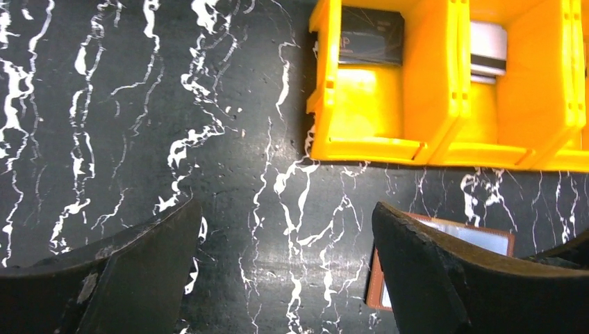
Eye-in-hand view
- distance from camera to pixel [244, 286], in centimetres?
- About 29.7 centimetres.
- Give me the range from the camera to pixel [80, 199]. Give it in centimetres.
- About 27.9 centimetres.
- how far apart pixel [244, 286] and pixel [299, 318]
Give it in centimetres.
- About 6.5 centimetres.
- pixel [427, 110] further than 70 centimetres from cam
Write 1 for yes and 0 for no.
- 0
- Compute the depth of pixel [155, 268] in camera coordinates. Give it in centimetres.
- About 9.9 centimetres.
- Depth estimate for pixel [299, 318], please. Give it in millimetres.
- About 304 millimetres.
